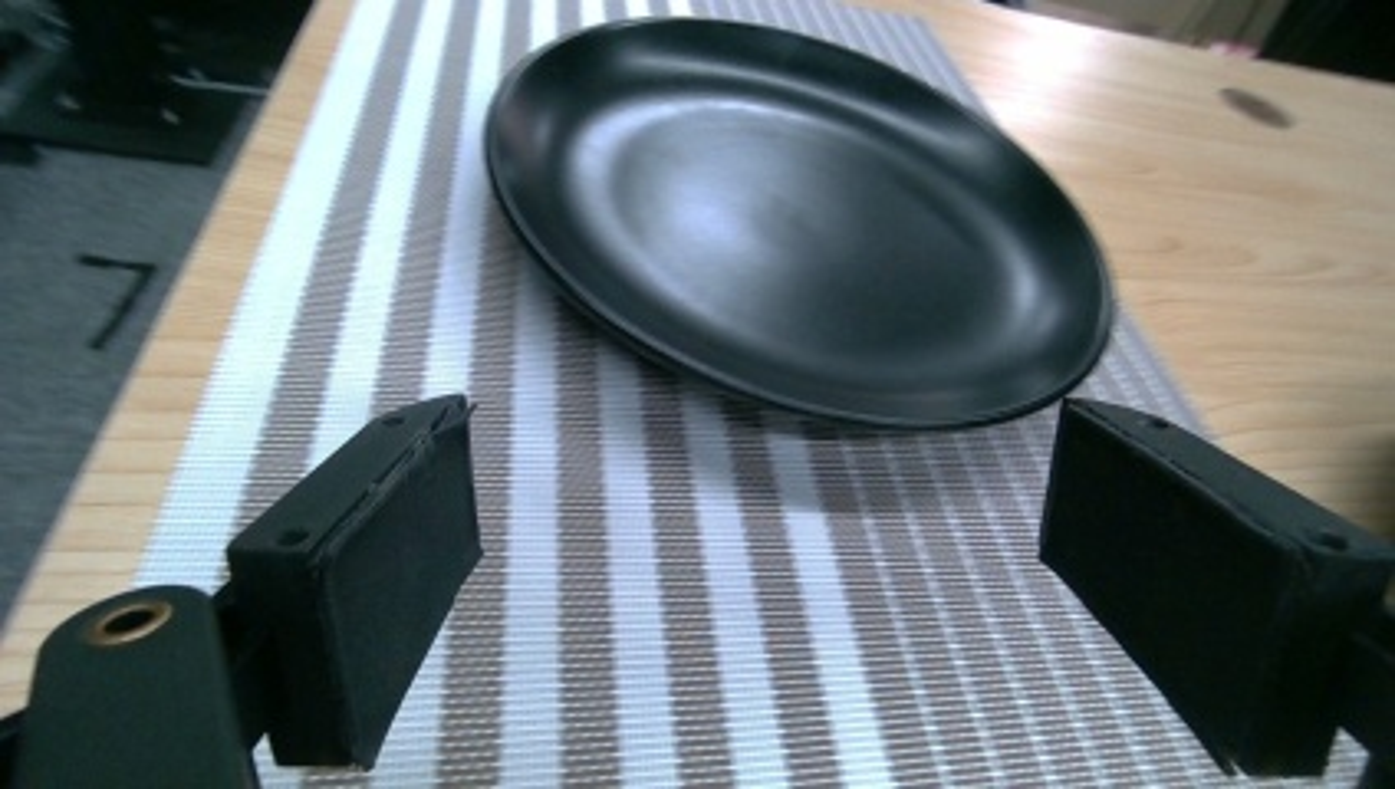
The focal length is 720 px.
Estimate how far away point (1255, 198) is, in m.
0.373
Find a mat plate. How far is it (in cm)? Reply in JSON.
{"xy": [791, 212], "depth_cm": 26.5}
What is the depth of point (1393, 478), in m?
0.249
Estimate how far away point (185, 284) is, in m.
0.185
